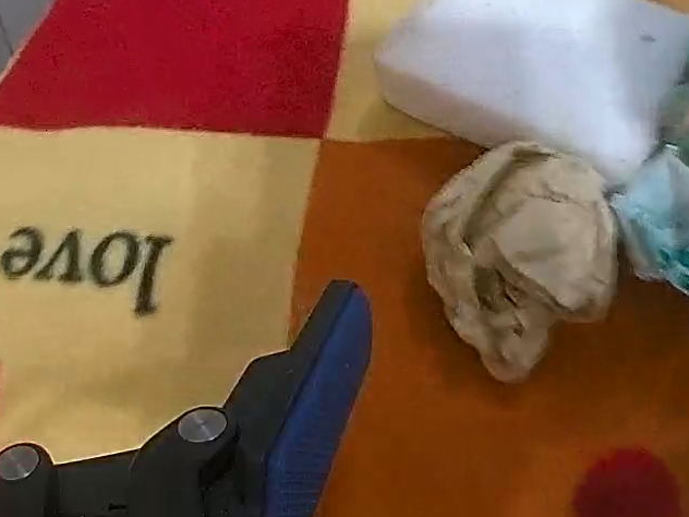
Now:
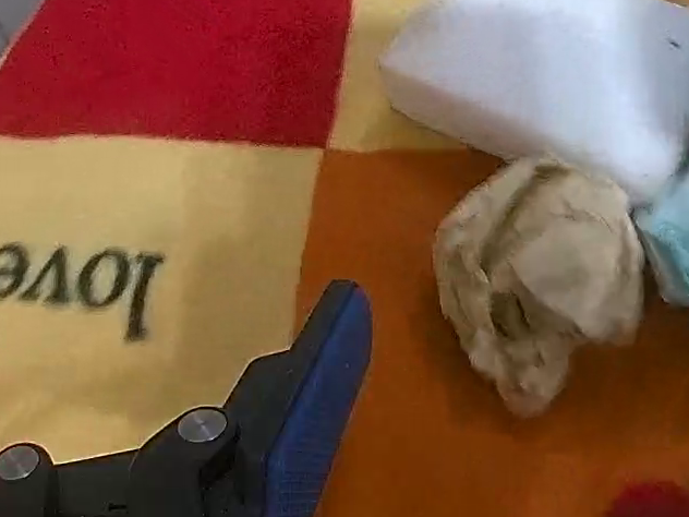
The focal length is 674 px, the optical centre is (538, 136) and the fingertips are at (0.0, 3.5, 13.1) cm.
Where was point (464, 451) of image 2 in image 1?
[450, 417]
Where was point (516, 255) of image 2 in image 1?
[498, 232]
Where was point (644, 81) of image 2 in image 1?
[621, 75]
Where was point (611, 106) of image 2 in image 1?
[591, 99]
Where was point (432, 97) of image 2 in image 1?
[423, 92]
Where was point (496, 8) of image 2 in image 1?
[482, 8]
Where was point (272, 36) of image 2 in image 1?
[270, 37]
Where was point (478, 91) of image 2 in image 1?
[467, 85]
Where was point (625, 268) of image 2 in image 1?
[600, 246]
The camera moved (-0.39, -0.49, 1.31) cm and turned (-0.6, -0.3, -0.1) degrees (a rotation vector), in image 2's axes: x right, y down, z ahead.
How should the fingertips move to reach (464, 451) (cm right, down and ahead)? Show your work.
In image 1: (450, 417)
Lens distortion: too large to triangulate
Depth by eye ≈ 14.6 cm
Right of the camera ≈ -1.7 cm
Down from the camera ≈ 7.4 cm
Offset = (right, down, depth) - fingertips = (-1.7, 7.4, 14.6) - (0.0, 3.5, 13.1) = (-1.7, 3.9, 1.5) cm
Between the fingers? no
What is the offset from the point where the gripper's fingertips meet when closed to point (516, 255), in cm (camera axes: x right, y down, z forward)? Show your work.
In image 1: (498, 232)
Lens distortion: small
With the camera's turn undone = (498, 232) rotated by (0.6, 0.3, 0.1) degrees = (501, 225)
Shift in y = 225 - 255 = -30 px
Pixels from centre = 225 - 136 = 89 px
Depth = (focal length * move down - pixels from centre * move ahead) / shift = (674 * (-0.49) - 89 * 1.31) / (-30) = (-330.26 - 116.59) / (-30) = -446.85 / (-30) = 14.9 cm
Right of the camera = (x - centre x) * depth / focal length = (516 - 538) * 14.9 / 674 = -0.5 cm
Down from the camera = (y - centre y) * depth / focal length = (255 - 136) * 14.9 / 674 = 2.6 cm
Offset = (right, down, depth) - fingertips = (-0.5, 2.6, 14.9) - (0.0, 3.5, 13.1) = (-0.5, -0.9, 1.8) cm
Between the fingers? no
